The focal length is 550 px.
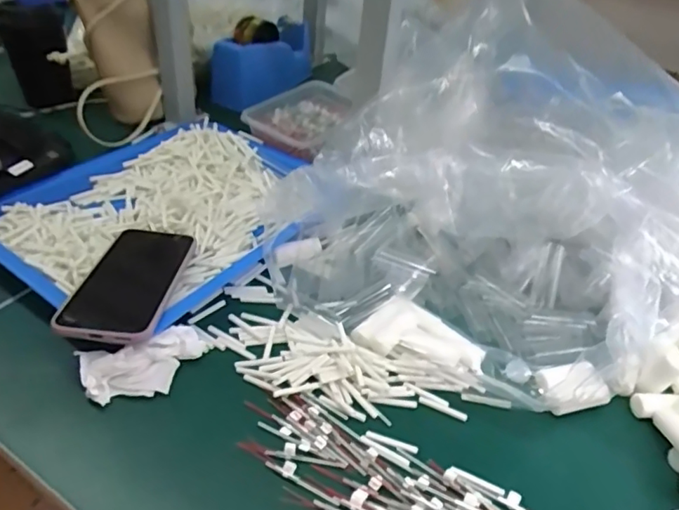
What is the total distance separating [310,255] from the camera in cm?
55.6

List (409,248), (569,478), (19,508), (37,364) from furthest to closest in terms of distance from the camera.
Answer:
1. (19,508)
2. (409,248)
3. (37,364)
4. (569,478)

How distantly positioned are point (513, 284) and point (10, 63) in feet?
2.181

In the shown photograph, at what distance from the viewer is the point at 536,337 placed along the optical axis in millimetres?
504

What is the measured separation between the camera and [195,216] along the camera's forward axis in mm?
554

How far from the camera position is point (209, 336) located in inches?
18.50

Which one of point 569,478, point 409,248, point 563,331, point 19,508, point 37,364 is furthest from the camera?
point 19,508

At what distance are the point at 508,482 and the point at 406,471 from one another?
75mm

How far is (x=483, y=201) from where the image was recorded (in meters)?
0.521

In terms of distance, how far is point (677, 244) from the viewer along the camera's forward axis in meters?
0.539

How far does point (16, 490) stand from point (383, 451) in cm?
95.1

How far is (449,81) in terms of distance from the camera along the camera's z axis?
0.565 metres

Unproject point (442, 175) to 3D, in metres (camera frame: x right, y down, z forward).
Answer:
(0.091, -0.071, 0.492)

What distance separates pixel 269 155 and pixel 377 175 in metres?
0.198

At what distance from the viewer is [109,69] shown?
67.2 cm

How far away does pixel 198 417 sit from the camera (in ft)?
1.353

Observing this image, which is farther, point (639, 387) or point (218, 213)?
point (218, 213)

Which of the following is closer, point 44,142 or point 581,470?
point 581,470

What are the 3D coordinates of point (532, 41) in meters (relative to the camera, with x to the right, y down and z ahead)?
(0.199, -0.220, 0.570)

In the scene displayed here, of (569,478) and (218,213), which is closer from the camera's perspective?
(569,478)

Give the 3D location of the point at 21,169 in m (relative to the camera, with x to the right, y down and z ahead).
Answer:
(-0.311, -0.083, 0.544)

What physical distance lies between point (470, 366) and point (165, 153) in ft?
1.315

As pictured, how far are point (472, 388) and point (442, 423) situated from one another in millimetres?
45
